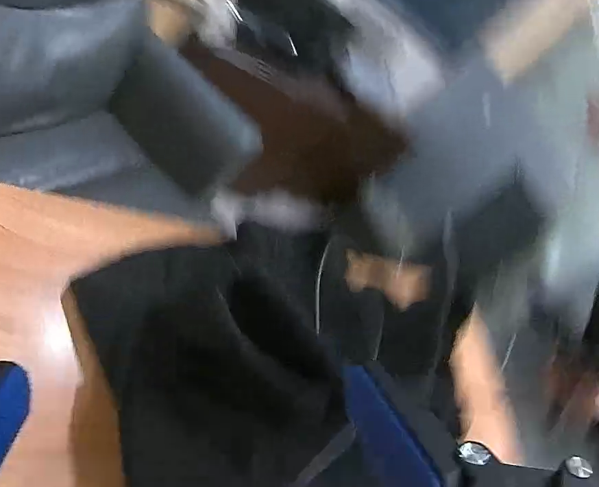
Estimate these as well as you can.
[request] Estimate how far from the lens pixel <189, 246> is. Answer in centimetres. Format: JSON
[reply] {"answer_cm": 43.4}
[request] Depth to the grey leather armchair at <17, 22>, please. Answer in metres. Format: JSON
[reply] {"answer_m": 0.557}
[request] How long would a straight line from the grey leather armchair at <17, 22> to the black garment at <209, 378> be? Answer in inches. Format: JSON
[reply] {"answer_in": 27.3}
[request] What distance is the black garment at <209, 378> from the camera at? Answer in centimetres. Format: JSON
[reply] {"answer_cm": 35.8}
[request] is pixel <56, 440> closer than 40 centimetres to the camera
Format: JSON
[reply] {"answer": true}
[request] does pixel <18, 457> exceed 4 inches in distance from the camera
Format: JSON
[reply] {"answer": true}
